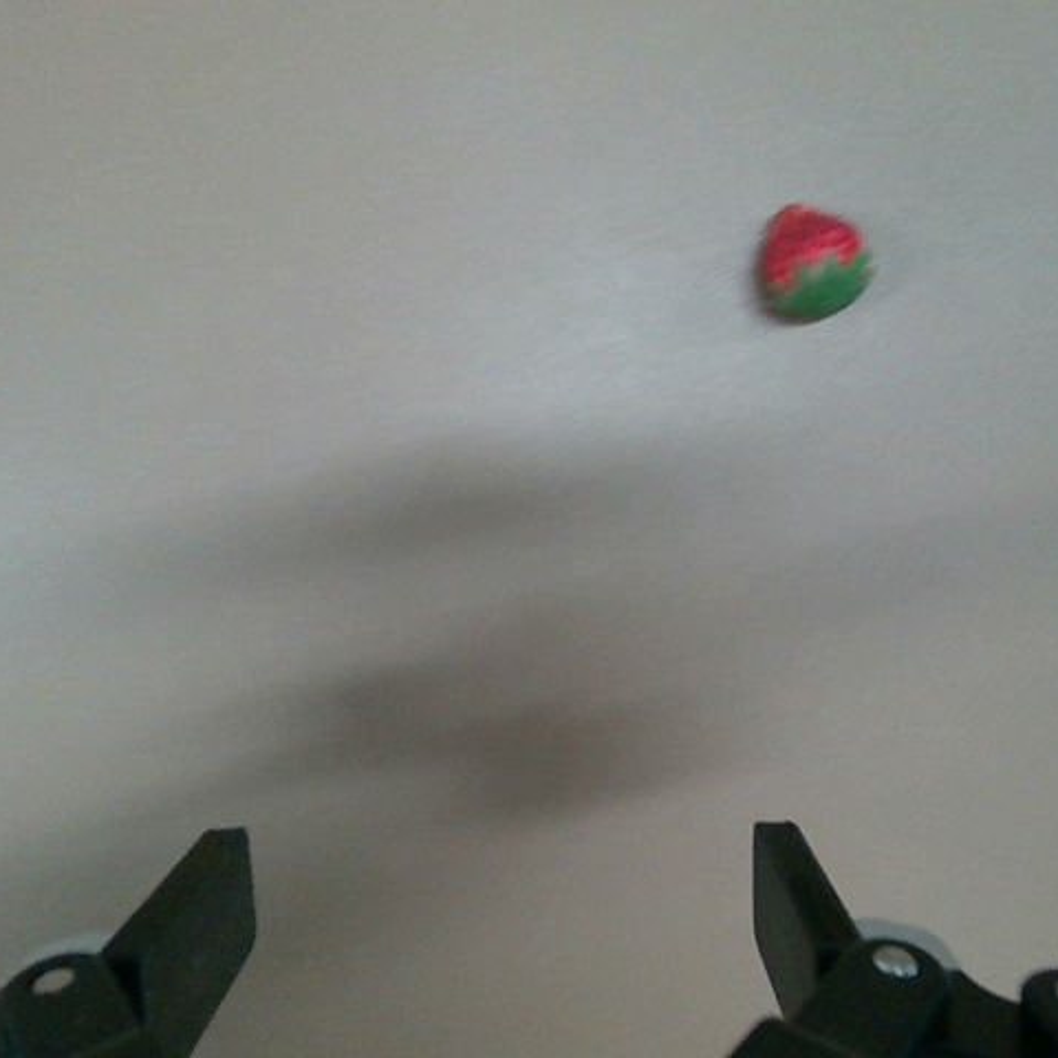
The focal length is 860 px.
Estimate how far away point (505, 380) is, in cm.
28.2
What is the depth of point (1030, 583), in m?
0.289
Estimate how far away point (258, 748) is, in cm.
29.9
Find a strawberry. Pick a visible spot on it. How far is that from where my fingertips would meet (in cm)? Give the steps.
Where the fingertips would meet: pixel (504, 843), depth ≈ 16.4 cm
Strawberry: pixel (816, 265), depth ≈ 26.6 cm
Ahead = object depth − fingertip depth = 26.6 − 16.4 = 10.2 cm
Right of the fingertips ≈ 9.1 cm
Down from the fingertips ≈ -14.3 cm
Total distance = √(ahead² + right² + down²) = √(10.2² + 9.1² + (-14.3)²) = 19.8 cm
